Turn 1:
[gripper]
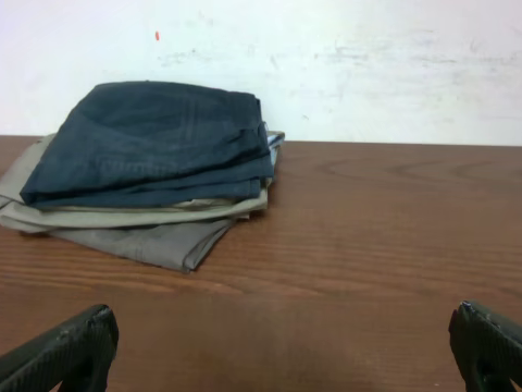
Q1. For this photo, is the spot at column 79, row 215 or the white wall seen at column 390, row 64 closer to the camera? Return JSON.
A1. {"result": "spot at column 79, row 215"}

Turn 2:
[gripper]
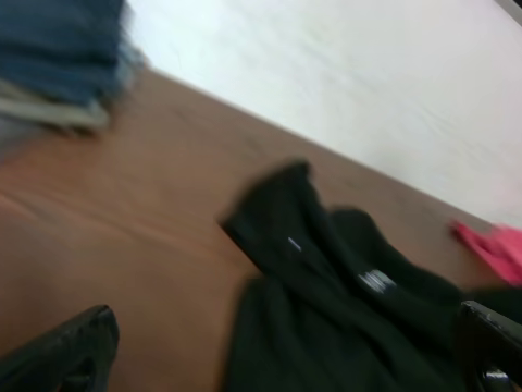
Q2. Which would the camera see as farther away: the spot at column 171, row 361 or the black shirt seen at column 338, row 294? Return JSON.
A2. {"result": "black shirt seen at column 338, row 294"}

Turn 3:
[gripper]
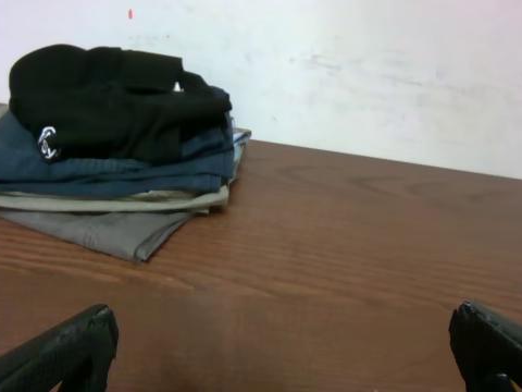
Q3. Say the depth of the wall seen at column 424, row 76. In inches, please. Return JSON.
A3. {"result_in": 21.2}

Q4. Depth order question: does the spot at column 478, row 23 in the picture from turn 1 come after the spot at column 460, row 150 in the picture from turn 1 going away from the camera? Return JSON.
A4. {"result": false}

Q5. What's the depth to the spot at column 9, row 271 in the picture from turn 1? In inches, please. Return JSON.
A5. {"result_in": 13.9}

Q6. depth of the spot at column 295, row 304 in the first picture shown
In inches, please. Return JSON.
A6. {"result_in": 12.2}

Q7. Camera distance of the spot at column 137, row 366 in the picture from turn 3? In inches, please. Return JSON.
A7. {"result_in": 9.9}

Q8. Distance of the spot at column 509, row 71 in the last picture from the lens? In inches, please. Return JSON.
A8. {"result_in": 20.8}

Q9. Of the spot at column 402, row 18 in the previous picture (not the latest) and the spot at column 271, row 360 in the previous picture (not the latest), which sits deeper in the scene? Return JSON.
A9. {"result": "spot at column 402, row 18 in the previous picture (not the latest)"}

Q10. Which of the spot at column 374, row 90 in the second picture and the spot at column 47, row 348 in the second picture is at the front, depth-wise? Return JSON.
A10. {"result": "spot at column 47, row 348 in the second picture"}

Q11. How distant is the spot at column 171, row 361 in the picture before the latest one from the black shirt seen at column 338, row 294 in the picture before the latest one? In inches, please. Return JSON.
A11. {"result_in": 6.7}

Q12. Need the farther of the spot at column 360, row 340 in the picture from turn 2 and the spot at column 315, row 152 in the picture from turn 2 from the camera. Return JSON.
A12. {"result": "spot at column 315, row 152 in the picture from turn 2"}

